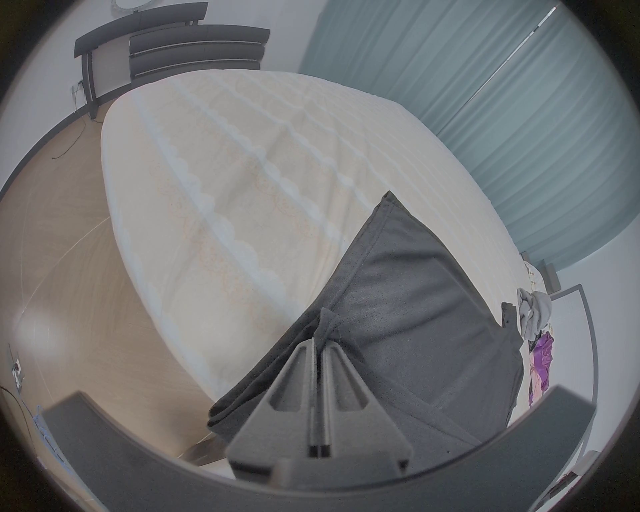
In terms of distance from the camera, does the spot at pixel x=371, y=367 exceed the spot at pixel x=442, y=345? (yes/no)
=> no
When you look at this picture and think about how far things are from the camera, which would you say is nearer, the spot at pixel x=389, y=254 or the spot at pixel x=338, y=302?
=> the spot at pixel x=338, y=302
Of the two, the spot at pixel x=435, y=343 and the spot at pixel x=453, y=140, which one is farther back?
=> the spot at pixel x=453, y=140
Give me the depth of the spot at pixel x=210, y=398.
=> 86 millimeters
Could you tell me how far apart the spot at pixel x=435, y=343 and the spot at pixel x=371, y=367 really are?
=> 92 millimeters
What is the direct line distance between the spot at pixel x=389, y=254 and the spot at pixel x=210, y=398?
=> 200 millimeters
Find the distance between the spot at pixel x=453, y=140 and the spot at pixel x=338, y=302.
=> 1614 millimeters
